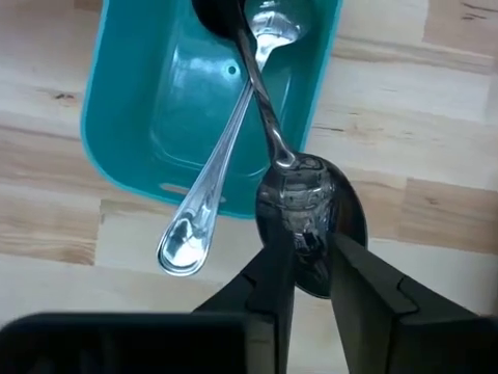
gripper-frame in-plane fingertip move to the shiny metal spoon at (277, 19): left: 1.3 centimeters; up: 7.7 centimeters
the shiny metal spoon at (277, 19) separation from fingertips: 13.2 centimeters
